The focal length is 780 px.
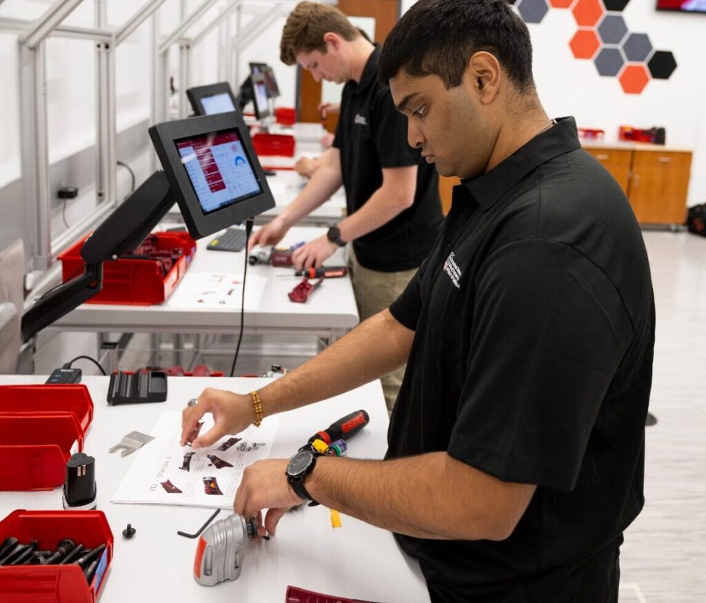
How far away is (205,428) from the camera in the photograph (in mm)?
1430

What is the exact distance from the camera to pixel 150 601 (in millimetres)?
1006

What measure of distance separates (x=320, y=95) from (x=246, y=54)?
85cm

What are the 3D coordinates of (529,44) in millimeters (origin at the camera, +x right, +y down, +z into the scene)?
(235, -342, 1043)

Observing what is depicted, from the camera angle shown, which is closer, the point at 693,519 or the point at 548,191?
the point at 548,191

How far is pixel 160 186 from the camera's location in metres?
1.67

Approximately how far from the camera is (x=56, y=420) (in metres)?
1.31

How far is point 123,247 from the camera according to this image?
1643 mm

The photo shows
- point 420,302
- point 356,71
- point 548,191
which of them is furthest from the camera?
point 356,71

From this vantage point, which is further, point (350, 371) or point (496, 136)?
point (350, 371)

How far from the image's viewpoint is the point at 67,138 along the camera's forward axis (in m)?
2.73

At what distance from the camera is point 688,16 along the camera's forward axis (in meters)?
7.38

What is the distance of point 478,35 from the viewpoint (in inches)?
38.9

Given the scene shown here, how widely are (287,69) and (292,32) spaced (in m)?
5.67

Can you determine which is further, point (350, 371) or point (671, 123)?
point (671, 123)

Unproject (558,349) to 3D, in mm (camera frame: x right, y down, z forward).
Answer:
(219, 51, 834)

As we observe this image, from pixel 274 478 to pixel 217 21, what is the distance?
377 centimetres

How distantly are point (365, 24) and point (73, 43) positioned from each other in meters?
5.31

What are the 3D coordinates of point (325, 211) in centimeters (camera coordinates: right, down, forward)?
(-12, -39, 339)

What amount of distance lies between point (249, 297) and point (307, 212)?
0.68 metres

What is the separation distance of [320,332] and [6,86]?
104 centimetres

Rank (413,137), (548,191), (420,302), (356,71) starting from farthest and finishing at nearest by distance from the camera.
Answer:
(356,71), (420,302), (413,137), (548,191)

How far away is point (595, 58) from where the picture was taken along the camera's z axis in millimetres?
7367
